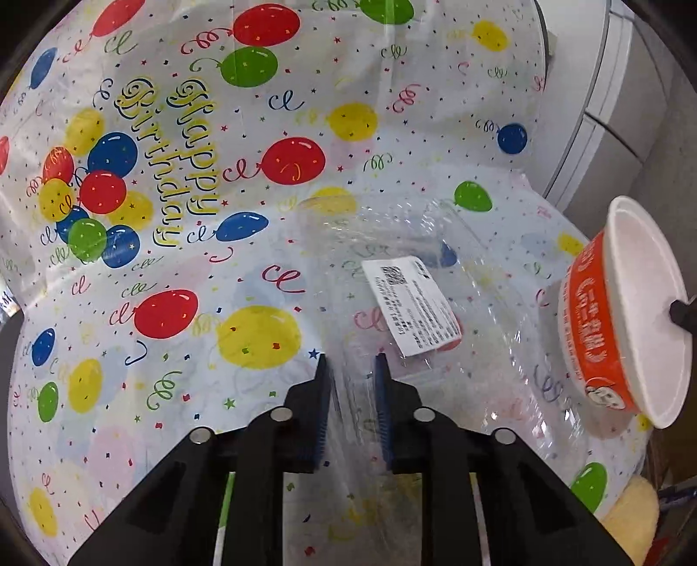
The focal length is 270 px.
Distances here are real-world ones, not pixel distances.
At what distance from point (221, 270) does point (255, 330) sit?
0.060m

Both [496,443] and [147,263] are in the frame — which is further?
[147,263]

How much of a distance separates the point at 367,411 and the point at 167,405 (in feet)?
0.342

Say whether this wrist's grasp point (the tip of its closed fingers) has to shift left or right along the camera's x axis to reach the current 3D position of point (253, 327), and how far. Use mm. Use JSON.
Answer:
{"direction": "left", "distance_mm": 54}

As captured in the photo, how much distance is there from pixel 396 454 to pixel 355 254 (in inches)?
5.65

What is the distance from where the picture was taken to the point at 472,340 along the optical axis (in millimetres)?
152

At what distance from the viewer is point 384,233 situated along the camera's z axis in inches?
8.25

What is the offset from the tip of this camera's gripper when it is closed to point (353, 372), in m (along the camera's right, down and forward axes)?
(0.002, 0.004, 0.002)

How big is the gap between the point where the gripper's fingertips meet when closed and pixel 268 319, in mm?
53

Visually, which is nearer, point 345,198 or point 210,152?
point 210,152

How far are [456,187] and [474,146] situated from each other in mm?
63

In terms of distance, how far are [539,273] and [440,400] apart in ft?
0.518

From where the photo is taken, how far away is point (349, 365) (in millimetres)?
135

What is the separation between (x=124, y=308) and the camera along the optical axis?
14.5 cm

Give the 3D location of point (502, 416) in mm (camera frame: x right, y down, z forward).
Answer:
(84, 67, 122)

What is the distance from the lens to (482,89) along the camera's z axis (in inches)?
7.64

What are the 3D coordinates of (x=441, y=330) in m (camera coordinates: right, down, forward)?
(0.055, 0.020, 0.155)

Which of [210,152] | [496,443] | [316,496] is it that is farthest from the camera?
[210,152]

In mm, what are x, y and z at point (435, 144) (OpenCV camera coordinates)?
(89, -160, 239)

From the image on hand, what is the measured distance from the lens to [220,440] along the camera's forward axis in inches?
2.67

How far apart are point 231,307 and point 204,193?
0.114 meters

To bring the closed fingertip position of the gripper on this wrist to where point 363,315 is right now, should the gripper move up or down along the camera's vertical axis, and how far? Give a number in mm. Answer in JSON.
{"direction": "up", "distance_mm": 24}

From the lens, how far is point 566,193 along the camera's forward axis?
0.364m

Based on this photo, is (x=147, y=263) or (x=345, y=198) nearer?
(x=147, y=263)

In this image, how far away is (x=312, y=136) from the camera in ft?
0.643

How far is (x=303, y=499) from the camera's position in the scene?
0.089 m

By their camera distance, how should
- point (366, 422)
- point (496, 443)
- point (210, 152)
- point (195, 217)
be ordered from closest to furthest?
1. point (496, 443)
2. point (366, 422)
3. point (210, 152)
4. point (195, 217)
